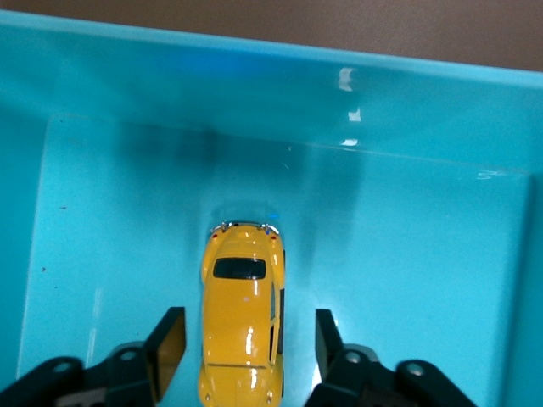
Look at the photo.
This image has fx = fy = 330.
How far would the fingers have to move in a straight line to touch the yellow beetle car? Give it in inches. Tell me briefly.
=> 0.3 inches away.
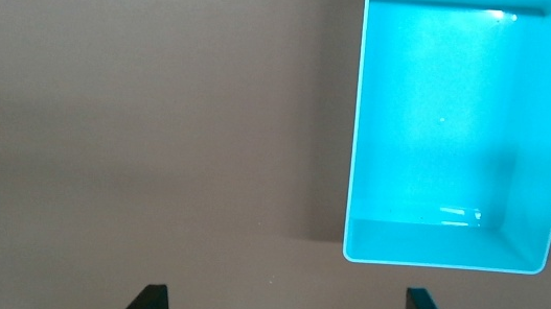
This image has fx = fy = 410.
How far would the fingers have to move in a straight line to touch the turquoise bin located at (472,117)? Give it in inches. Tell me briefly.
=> 17.2 inches away.
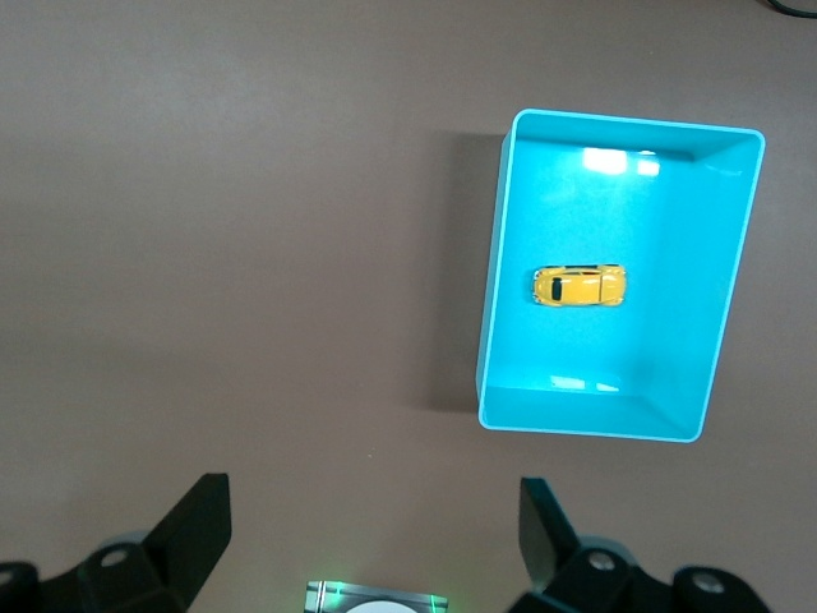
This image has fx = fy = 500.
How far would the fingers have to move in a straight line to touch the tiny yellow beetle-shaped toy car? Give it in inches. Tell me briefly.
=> 17.7 inches away.
